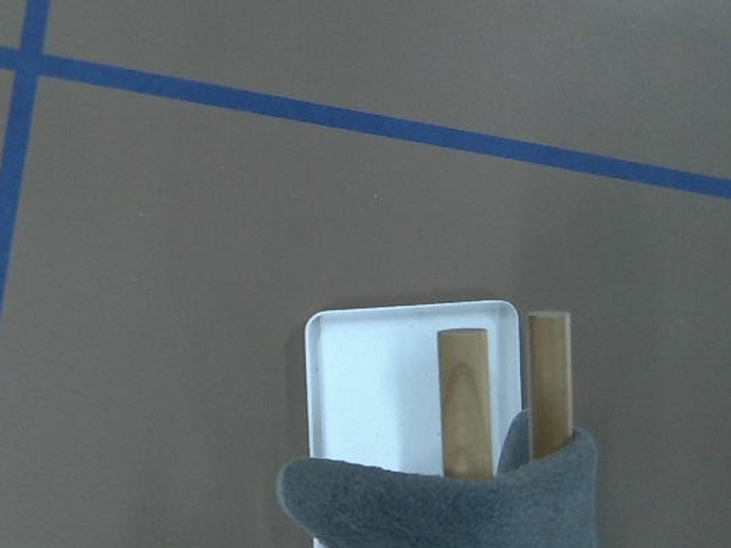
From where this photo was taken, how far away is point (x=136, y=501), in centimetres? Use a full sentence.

The camera sees point (x=136, y=501) at a depth of 30.1 cm.

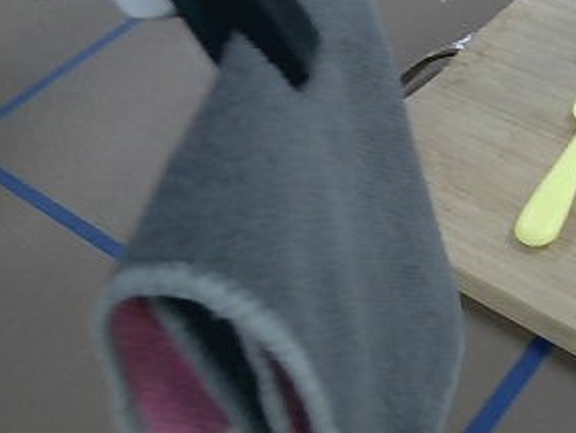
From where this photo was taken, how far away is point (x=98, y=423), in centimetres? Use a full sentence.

The camera sees point (x=98, y=423) at a depth of 45.3 cm.

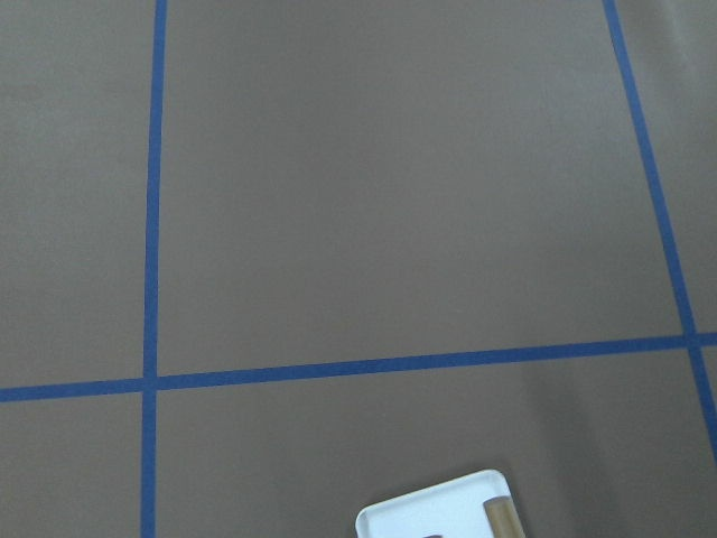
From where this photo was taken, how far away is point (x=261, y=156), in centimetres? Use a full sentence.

The camera sees point (x=261, y=156) at a depth of 42.3 cm.

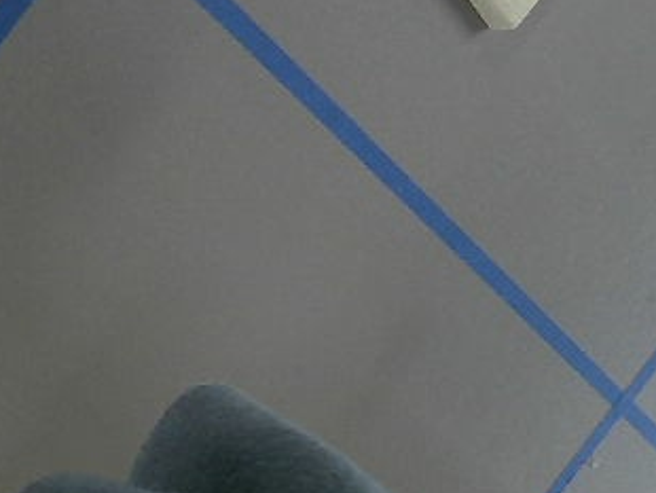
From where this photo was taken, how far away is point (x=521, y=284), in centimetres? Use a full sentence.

The camera sees point (x=521, y=284) at a depth of 50.0 cm.

